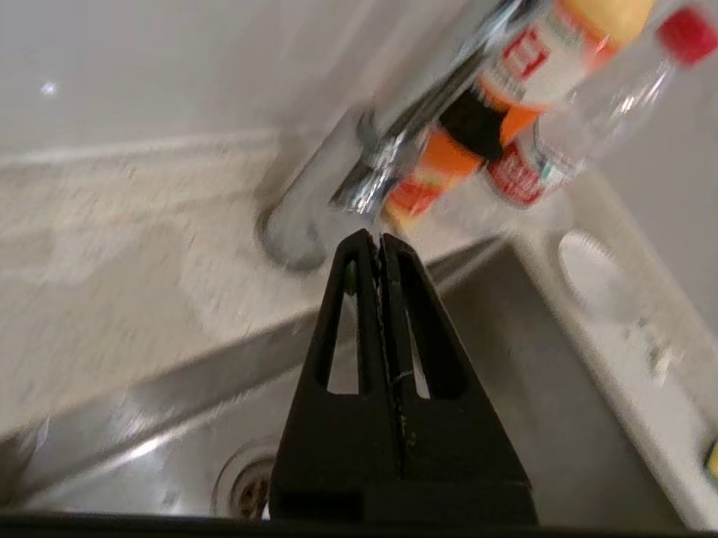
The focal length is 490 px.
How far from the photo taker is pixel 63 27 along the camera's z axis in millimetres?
166

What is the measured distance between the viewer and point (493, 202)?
1.281 feet

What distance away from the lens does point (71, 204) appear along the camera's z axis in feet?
0.764

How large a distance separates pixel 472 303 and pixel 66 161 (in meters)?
0.419

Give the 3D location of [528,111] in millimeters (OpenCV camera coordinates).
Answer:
(96, -89, 280)

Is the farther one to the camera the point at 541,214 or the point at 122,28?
the point at 541,214

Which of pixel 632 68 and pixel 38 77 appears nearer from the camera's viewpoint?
pixel 38 77

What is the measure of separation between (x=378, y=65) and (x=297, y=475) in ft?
0.902

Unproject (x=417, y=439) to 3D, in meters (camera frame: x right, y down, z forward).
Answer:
(0.009, 0.026, 0.075)

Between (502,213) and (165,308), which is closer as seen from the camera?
(165,308)

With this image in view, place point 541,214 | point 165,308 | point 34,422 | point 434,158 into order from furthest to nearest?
point 541,214
point 434,158
point 165,308
point 34,422

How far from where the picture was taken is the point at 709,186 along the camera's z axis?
0.472 metres

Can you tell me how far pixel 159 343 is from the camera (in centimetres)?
25.5

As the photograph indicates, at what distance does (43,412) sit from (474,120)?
0.888 ft

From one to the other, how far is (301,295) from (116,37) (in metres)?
0.183

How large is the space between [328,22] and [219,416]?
36.0cm

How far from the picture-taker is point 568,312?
0.487 meters

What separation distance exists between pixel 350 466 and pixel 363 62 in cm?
26.1

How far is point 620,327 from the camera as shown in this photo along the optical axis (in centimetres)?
50.6

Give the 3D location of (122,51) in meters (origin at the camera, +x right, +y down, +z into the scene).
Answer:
(-0.095, -0.087, 0.188)

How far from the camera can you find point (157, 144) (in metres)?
0.247

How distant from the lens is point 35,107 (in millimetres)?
187

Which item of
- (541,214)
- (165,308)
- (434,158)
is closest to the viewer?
(165,308)
